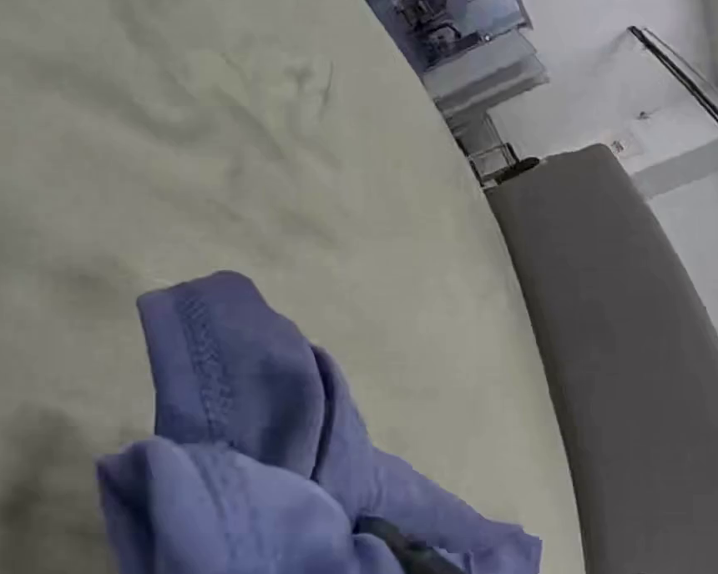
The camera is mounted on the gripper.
The additional distance from the camera to pixel 617,192, beyond pixel 523,338, is 13.4 inches.
The additional distance from the camera to pixel 251,251, beyond pixel 108,112, is 2.2 inches.
The additional distance from the camera to pixel 422,142, beyond pixel 405,231, is 13.7 inches.
In camera coordinates, pixel 457,213 has a depth of 33.3 inches.
Pixel 422,142 and pixel 251,251 sit about 26.6 inches from each other.
The estimated distance from pixel 457,213 to pixel 523,338 is 16.0 inches.
The distance separating pixel 405,231 and pixel 108,112 is roughly 13.7 inches.
